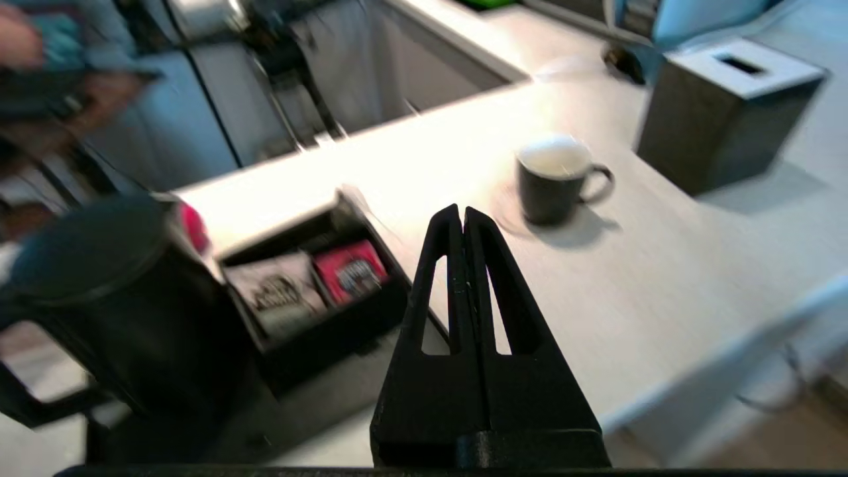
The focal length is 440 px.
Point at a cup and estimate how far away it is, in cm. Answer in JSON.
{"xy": [554, 161], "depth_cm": 55.1}
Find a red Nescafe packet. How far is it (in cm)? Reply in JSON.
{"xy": [352, 270], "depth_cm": 49.2}
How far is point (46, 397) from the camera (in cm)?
46.1
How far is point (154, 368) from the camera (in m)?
0.363
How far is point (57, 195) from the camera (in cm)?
141.3
